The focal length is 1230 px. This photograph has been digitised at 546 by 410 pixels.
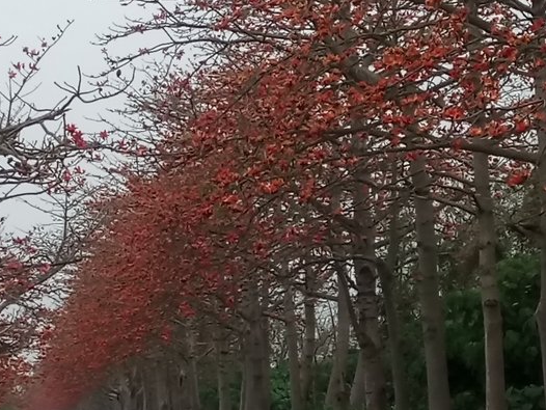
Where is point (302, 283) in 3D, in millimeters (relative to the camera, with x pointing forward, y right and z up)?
(26078, 628, -1668)

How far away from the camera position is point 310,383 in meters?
38.4

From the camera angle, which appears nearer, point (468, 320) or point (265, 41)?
point (265, 41)

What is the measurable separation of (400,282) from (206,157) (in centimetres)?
1305

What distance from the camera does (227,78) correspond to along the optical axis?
1736 cm

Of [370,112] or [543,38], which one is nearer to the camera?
[543,38]

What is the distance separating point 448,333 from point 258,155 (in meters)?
10.8

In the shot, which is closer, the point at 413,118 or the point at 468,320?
the point at 413,118

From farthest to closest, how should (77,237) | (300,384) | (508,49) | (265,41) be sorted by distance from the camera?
(300,384)
(77,237)
(265,41)
(508,49)

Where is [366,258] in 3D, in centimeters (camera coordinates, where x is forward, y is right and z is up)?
(2166, 166, -95)

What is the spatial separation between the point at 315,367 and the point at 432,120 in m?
28.6

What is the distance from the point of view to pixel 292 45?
15.0 metres

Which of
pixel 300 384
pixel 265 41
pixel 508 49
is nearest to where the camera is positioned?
pixel 508 49

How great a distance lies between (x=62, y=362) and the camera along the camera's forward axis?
4672 cm

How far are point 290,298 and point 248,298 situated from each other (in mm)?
3055

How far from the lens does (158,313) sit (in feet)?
91.6

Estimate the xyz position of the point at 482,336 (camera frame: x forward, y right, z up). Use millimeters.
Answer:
(22661, 3857, -2430)

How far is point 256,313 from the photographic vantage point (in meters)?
33.4

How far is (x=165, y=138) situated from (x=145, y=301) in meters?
8.12

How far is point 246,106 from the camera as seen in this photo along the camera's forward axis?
1621 centimetres

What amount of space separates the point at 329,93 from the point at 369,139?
126 inches

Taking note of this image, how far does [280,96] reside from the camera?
1362 cm

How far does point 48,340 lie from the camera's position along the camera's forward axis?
35201 millimetres
